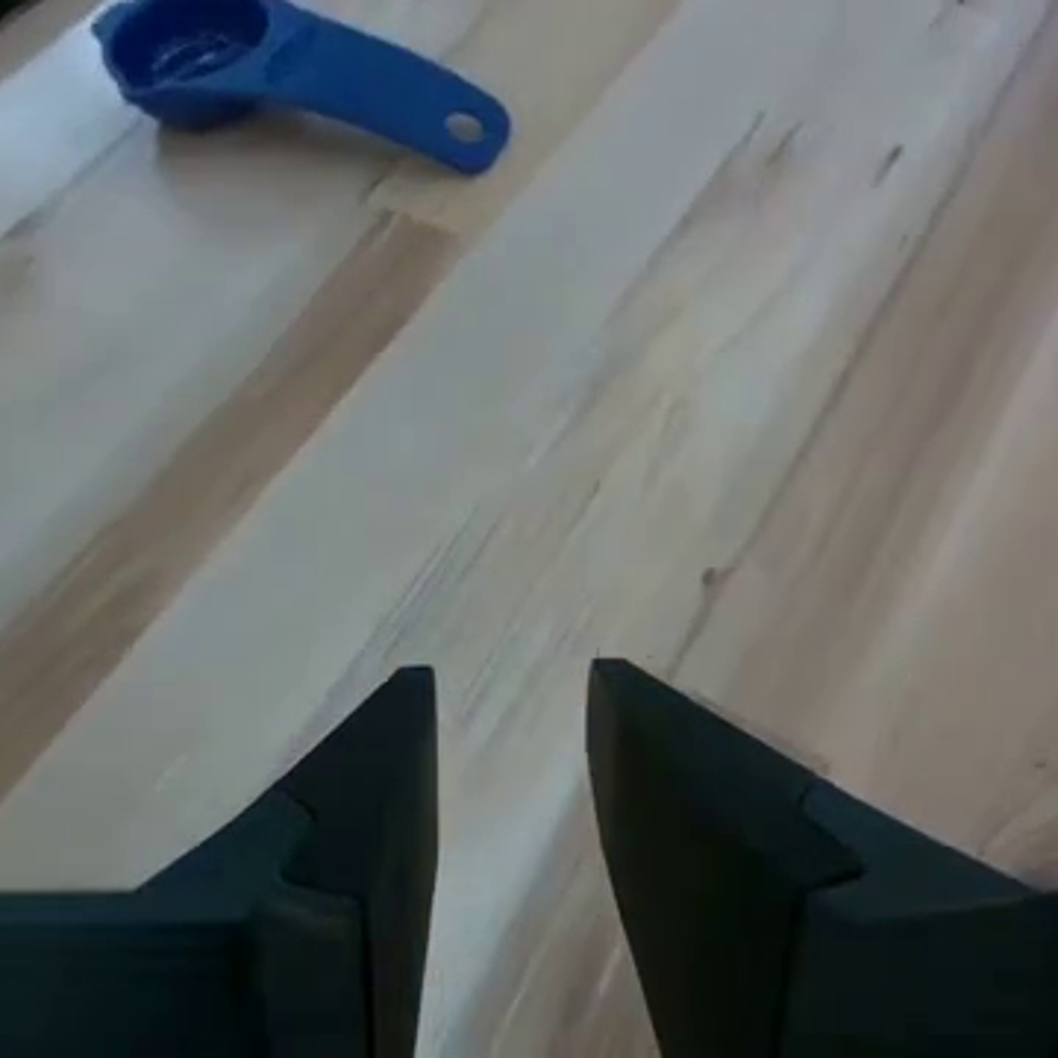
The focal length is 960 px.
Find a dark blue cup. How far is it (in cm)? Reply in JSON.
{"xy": [280, 60], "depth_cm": 27.1}
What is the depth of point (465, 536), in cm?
20.5
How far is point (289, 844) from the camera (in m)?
0.064
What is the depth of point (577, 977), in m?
0.158
